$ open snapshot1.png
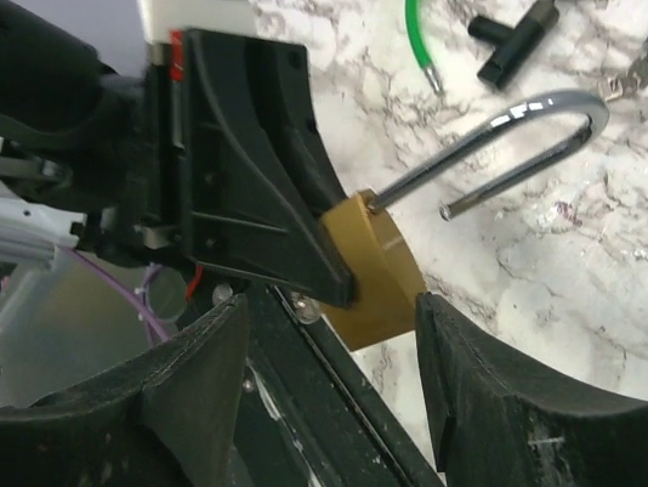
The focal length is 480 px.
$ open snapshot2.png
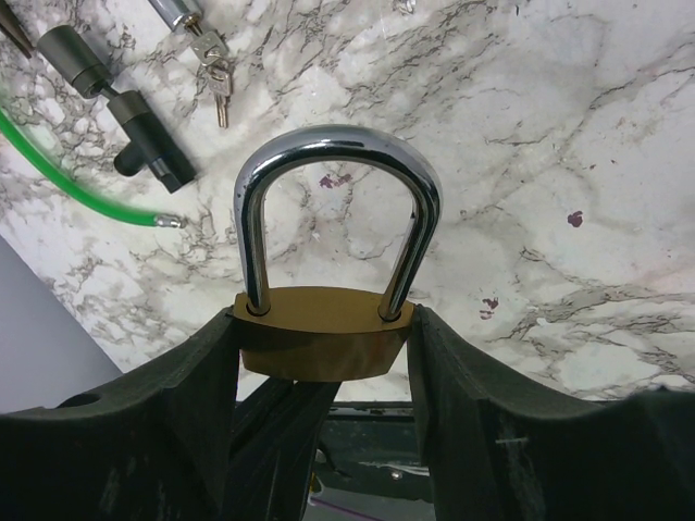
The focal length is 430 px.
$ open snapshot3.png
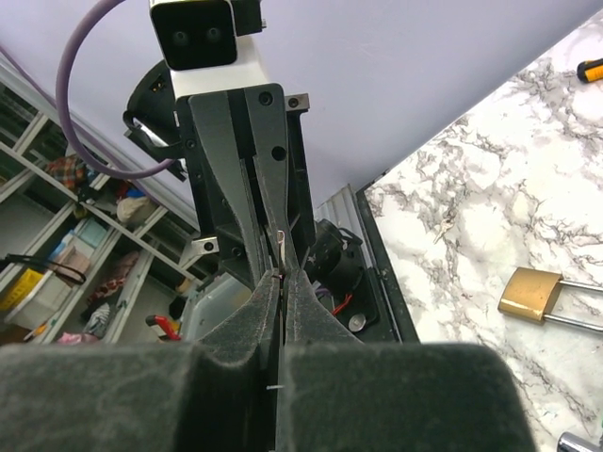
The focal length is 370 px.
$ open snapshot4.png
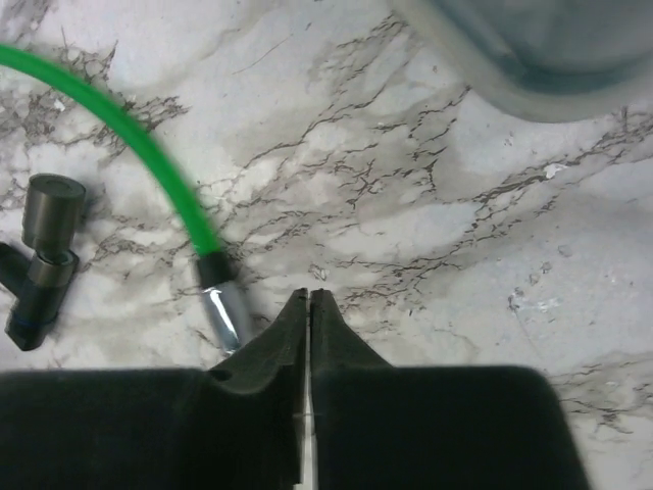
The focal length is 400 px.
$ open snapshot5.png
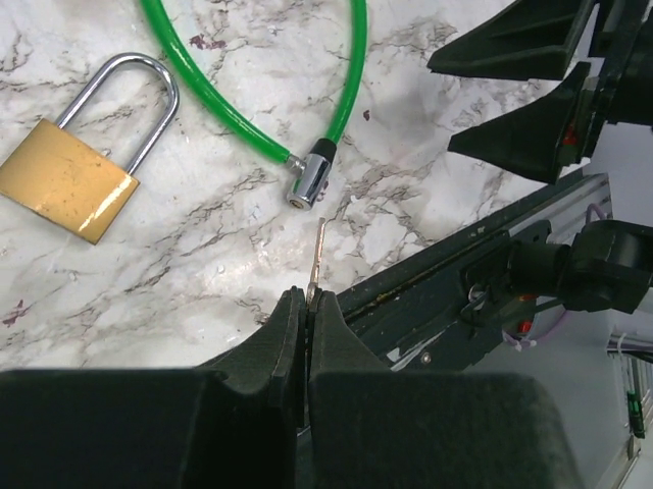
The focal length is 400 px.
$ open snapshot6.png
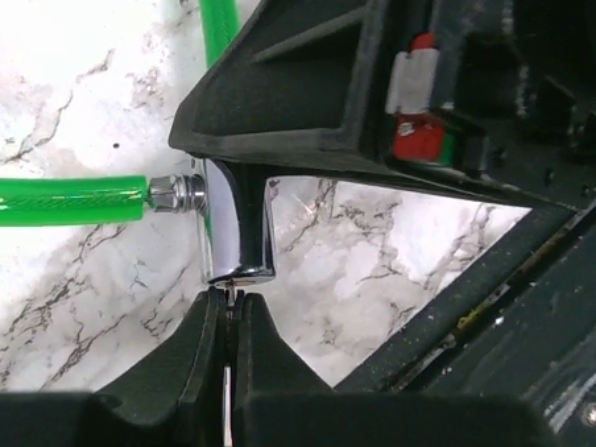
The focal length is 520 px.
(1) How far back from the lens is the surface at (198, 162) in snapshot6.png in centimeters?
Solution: Approximately 15.1 centimetres
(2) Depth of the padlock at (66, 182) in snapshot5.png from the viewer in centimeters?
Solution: Approximately 21.2 centimetres
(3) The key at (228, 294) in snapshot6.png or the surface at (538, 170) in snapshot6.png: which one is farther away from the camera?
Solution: The key at (228, 294) in snapshot6.png
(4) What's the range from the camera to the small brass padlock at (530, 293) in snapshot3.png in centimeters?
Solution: Approximately 38.0 centimetres
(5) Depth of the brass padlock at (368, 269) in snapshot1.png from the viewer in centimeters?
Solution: Approximately 18.1 centimetres
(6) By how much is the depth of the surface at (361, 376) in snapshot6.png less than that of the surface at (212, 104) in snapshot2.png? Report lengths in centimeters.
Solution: 6.6 centimetres
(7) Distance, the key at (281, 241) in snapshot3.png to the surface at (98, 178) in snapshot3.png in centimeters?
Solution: Approximately 244.3 centimetres
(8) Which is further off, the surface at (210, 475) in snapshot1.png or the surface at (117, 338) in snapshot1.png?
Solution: The surface at (117, 338) in snapshot1.png
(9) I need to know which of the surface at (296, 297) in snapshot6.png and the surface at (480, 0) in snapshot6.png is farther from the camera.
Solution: The surface at (296, 297) in snapshot6.png
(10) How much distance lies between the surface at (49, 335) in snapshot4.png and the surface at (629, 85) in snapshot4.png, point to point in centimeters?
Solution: Approximately 37.6 centimetres
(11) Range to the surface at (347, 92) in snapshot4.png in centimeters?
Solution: Approximately 19.6 centimetres
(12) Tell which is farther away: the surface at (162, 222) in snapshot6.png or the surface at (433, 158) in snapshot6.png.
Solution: The surface at (162, 222) in snapshot6.png
